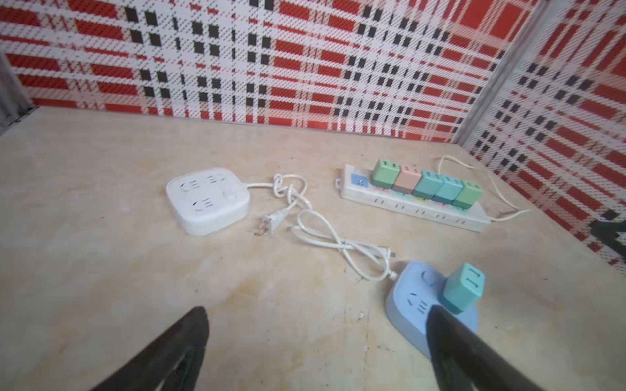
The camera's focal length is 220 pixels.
Q1. What is the range offset of the spot at (413, 258) behind the spot at (189, 320)?
A1. 11.0 inches

Q2. depth of the spot at (512, 119)
A2. 27.7 inches

Q3. distance from camera to the spot at (100, 150)?
A3. 15.1 inches

Q4. Camera-to-spot at (282, 106) range?
A4. 24.6 inches

Q5. Looking at this photo, what's the depth of the spot at (233, 347)?
A5. 8.9 inches

Q6. If I drew a straight line from the spot at (233, 347) to the spot at (189, 320), how long would it be?
A6. 6.9 inches

Q7. How far apart are the spot at (512, 119) and the spot at (413, 258) in real space, point to point?
A7. 26.2 inches

